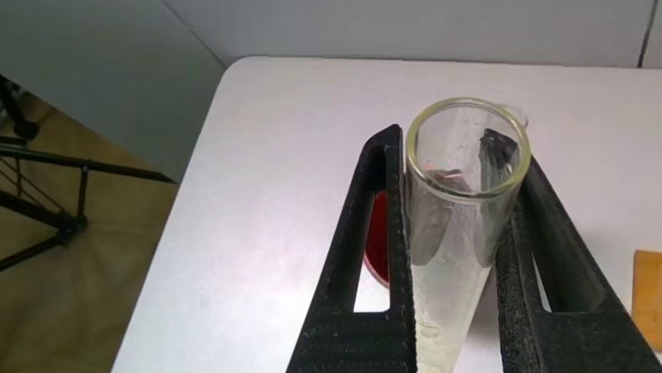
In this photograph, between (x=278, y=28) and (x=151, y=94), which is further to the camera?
(x=151, y=94)

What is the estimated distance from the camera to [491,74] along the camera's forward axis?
460 millimetres

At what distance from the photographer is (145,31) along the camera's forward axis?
0.587 m

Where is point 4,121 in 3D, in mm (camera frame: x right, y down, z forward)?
(-1114, -225, 1991)

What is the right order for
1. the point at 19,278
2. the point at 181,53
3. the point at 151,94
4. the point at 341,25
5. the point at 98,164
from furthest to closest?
the point at 19,278, the point at 98,164, the point at 151,94, the point at 181,53, the point at 341,25

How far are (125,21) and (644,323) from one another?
0.549 meters

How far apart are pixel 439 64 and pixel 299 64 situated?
0.144 m

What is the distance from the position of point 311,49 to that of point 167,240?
224 mm

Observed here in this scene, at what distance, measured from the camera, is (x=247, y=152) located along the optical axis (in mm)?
525

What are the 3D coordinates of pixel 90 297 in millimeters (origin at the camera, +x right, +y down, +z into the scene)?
(-641, 299, 1556)

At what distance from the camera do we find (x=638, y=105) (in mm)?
401

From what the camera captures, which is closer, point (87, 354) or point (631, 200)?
point (631, 200)

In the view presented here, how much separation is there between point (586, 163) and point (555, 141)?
3.1 cm

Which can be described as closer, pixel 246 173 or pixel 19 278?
pixel 246 173

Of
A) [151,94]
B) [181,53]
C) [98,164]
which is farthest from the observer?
[98,164]

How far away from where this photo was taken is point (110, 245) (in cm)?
160.8

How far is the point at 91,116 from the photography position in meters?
0.920

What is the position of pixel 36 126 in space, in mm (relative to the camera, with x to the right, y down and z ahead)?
(-974, -201, 1921)

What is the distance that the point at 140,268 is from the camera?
153.5cm

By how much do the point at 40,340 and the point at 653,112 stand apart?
1.616m

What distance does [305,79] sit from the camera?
53.5cm

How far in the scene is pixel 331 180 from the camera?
47.8cm

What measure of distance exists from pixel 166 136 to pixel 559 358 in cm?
89.5
